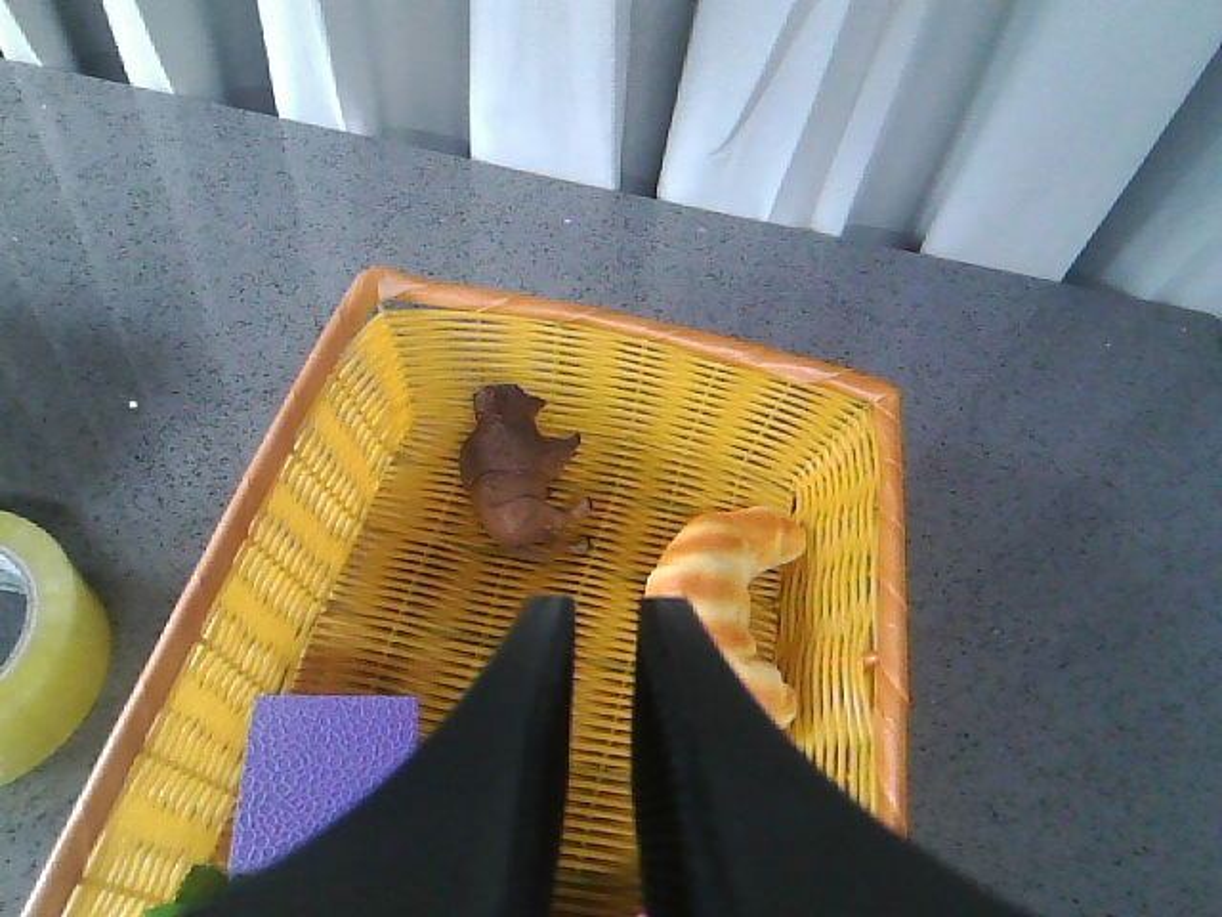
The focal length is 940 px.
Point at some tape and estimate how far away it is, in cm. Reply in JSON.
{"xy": [52, 673], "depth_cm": 38.5}
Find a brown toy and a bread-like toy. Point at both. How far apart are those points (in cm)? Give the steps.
Brown toy: at (510, 463), depth ≈ 46.1 cm
Bread-like toy: at (718, 553), depth ≈ 43.9 cm
Gap in the image plane ≈ 10.8 cm
Depth gap = 46.1 - 43.9 = 2.2 cm
Straight-line distance = √(gap in the image plane² + depth gap²) = √(10.8² + 2.2²) = 11.0 cm
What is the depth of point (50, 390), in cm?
50.5
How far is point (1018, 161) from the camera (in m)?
0.563
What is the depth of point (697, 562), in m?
0.435
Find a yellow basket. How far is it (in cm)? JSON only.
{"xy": [350, 577], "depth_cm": 44.7}
